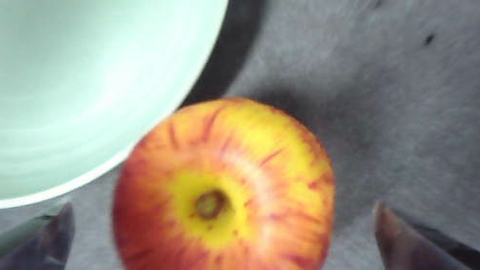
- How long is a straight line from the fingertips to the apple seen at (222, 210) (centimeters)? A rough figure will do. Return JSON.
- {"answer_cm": 1}
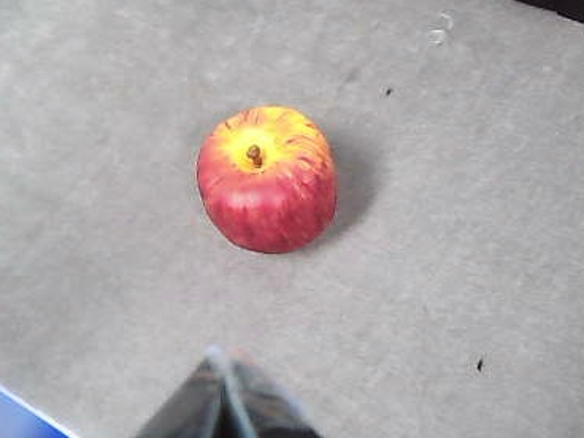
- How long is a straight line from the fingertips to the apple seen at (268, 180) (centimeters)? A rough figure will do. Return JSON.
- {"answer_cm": 21}
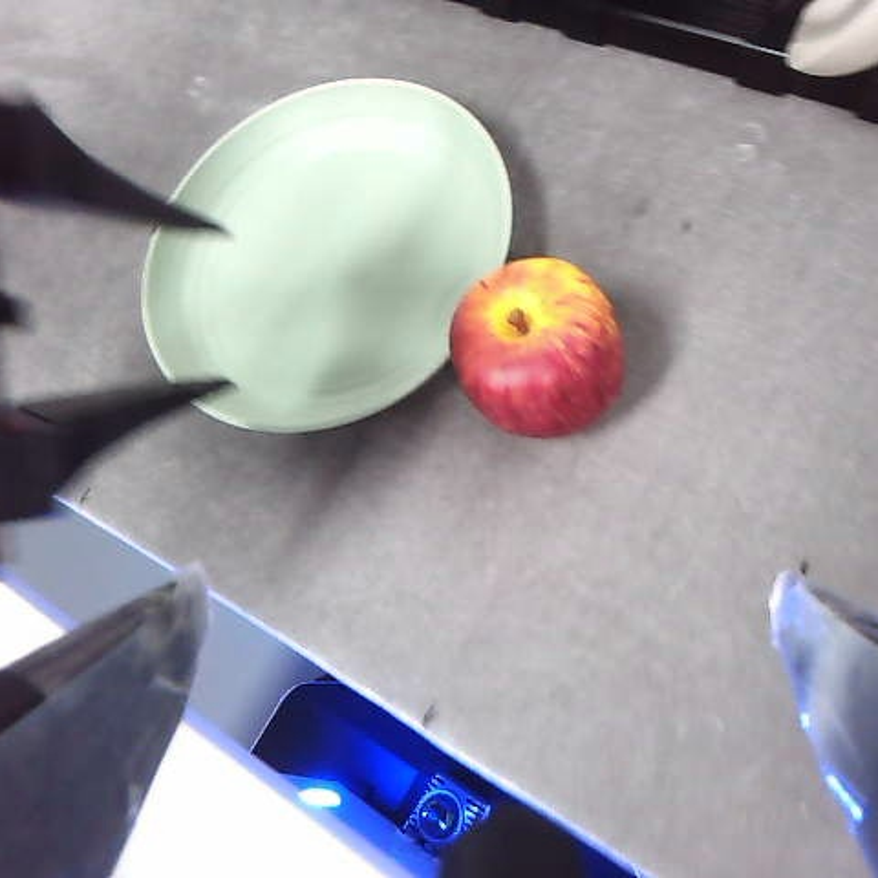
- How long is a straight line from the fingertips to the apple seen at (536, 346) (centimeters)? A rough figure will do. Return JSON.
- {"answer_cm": 19}
